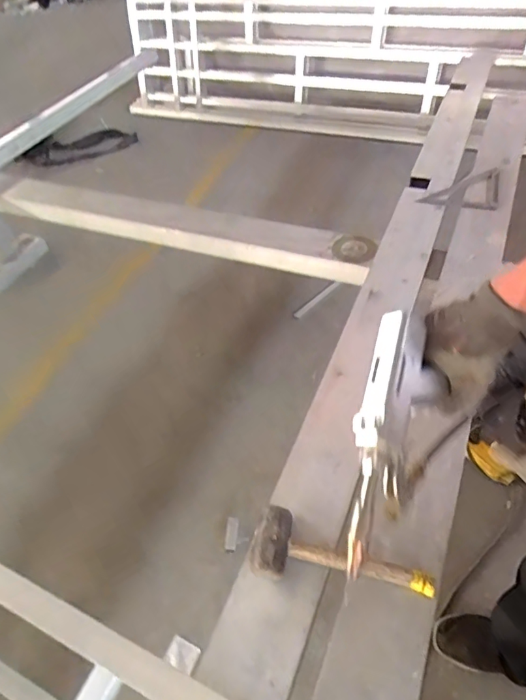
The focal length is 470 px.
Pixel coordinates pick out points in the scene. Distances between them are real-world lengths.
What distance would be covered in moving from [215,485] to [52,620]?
2.746 feet

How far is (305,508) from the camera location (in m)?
0.75

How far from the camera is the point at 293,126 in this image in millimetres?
2642

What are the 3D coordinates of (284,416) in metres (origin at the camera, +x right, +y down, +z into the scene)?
(0.073, 0.223, 1.570)

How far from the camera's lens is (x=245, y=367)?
1553mm

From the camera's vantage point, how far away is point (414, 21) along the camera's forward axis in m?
2.20

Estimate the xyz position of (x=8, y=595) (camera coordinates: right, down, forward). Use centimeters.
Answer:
(-36.3, 35.0, 67.0)

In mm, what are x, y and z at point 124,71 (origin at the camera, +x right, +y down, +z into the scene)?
(-669, -1345, 2267)

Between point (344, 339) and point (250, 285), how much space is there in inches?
31.92

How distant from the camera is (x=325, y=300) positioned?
1665 millimetres

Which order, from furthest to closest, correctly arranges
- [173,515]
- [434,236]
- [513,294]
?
[173,515]
[434,236]
[513,294]

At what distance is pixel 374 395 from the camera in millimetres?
433

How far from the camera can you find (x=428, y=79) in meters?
2.34

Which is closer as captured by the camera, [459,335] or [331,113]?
[459,335]

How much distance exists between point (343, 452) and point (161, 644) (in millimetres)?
684

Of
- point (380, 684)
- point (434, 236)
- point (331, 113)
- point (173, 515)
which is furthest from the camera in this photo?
point (331, 113)

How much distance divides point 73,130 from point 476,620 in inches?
97.89

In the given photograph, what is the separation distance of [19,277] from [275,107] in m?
1.64

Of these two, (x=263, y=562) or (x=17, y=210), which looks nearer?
(x=263, y=562)

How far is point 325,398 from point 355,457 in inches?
5.09

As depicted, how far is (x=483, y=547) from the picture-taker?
44.93 inches

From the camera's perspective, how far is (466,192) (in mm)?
1254

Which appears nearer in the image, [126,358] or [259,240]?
[259,240]
